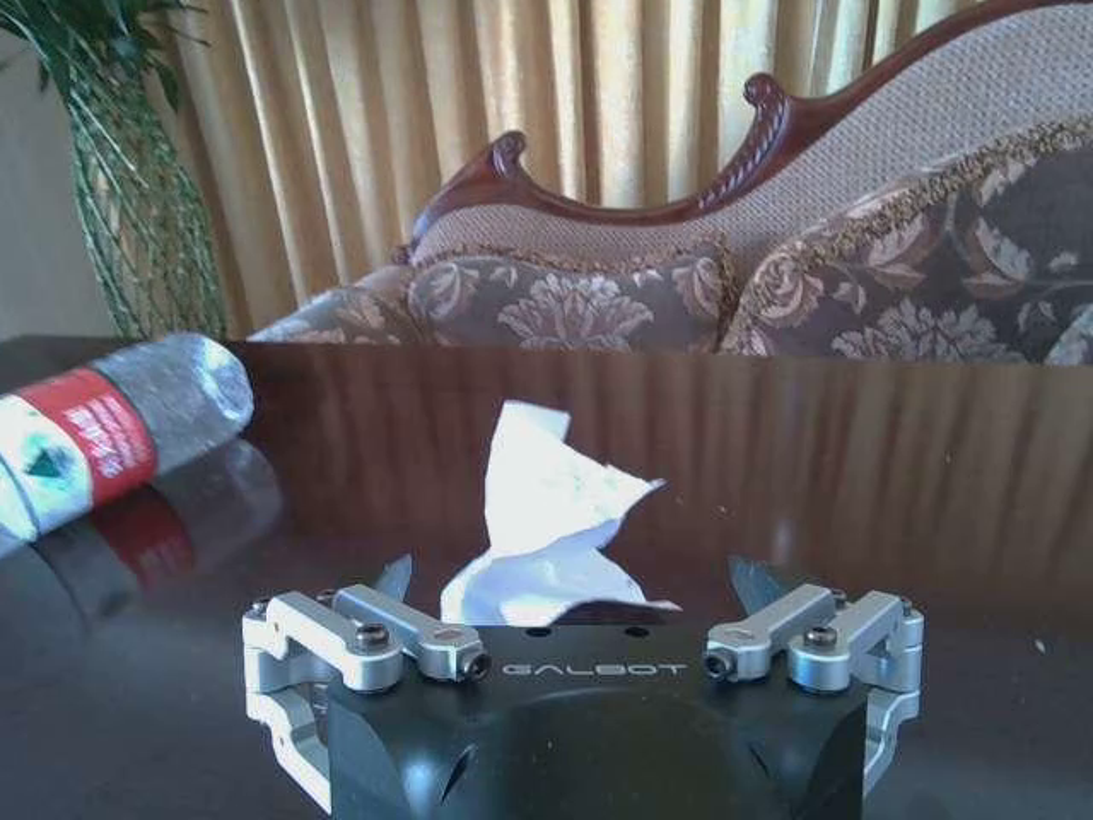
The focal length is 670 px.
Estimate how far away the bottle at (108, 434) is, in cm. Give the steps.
Real size ≈ 6.2 cm
Edges: (76, 369), (135, 488)
Size in pixels = √((135 - 76)² + (488 - 369)²) = 133 px
Distance = focal length · real size / size in pixels = 670 · 6.2 / 133 = 31.2 cm
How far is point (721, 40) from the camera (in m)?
1.81
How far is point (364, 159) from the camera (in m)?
2.25
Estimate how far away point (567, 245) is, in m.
1.53
